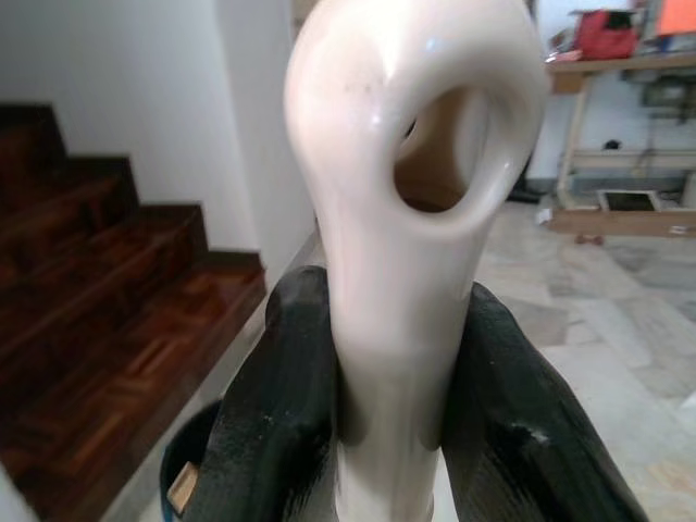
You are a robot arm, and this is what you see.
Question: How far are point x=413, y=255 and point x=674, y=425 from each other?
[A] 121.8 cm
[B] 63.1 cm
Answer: [A]

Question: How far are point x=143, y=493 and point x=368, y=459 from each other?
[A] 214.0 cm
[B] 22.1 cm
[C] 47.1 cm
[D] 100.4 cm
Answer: [D]

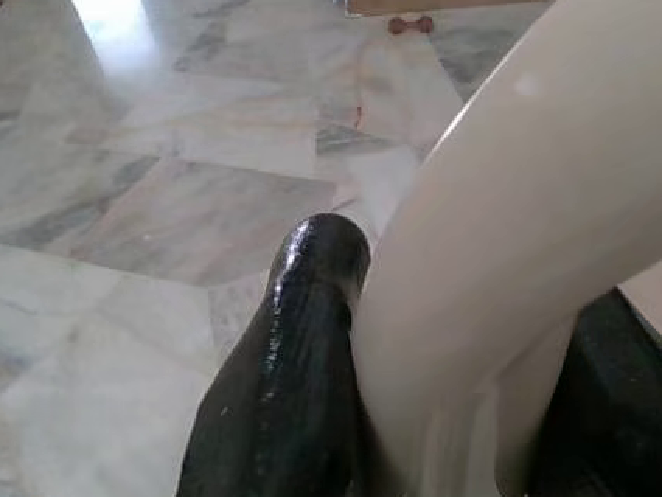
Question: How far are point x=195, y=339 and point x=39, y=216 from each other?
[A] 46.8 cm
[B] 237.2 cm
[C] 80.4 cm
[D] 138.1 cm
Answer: [A]

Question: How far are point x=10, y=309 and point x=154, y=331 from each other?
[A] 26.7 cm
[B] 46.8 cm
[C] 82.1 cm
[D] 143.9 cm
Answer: [A]

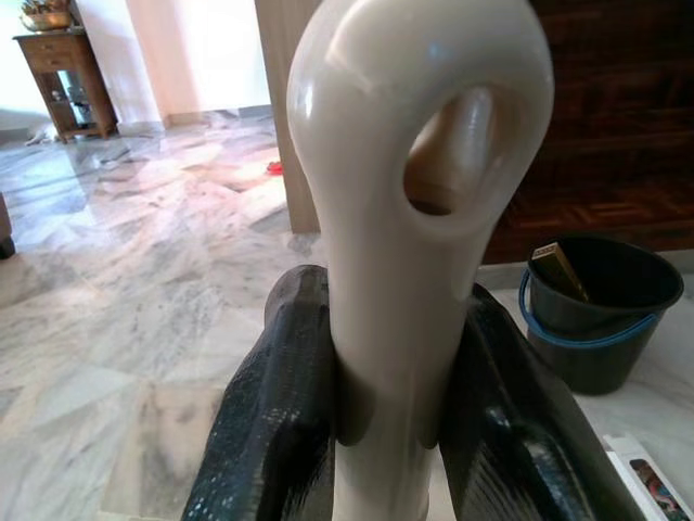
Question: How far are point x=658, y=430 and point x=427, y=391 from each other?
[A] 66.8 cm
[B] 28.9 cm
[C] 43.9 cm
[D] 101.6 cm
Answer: [D]

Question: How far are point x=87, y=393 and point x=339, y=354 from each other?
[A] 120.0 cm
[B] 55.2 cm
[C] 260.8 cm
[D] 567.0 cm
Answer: [A]

